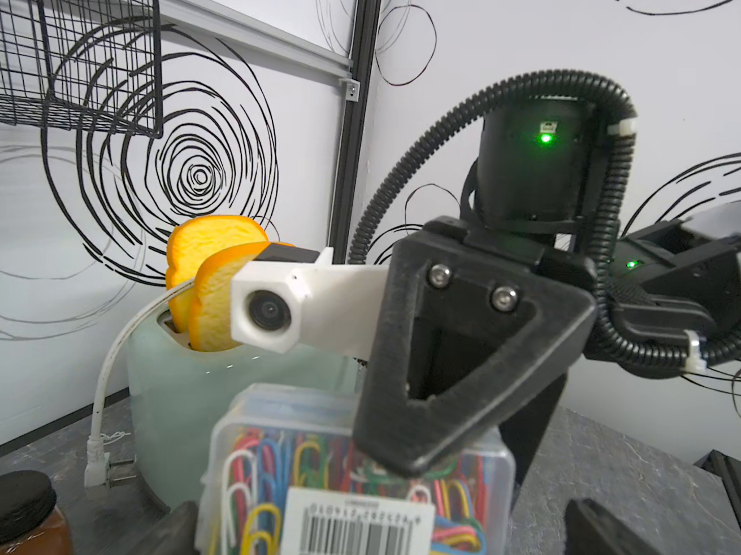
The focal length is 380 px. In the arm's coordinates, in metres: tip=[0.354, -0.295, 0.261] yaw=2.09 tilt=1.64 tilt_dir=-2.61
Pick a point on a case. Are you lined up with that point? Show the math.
Case: at (351, 522)
Spot straight below the gripper: (385, 516)
Offset right in the image ≈ -0.009 m
Offset up in the image ≈ -0.012 m
Image right, in the arm's axes = (cos(yaw), sin(yaw)) = (cos(2.09), sin(2.09)) = (-0.496, 0.868)
Image up, in the arm's axes = (-sin(yaw), cos(yaw)) = (-0.868, -0.496)
Move = offset right * image right + offset up * image up = -0.009 * (-0.496, 0.868) + (-0.012) * (-0.868, -0.496) = (0.015, -0.002) m
New position = tip + move = (0.354, -0.295) + (0.015, -0.002) = (0.369, -0.297) m
Length of the move = sqrt(0.015^2 + (-0.002)^2) = 0.015 m
Lined up (within 0.02 m)? 0.015 < 0.02, so yes
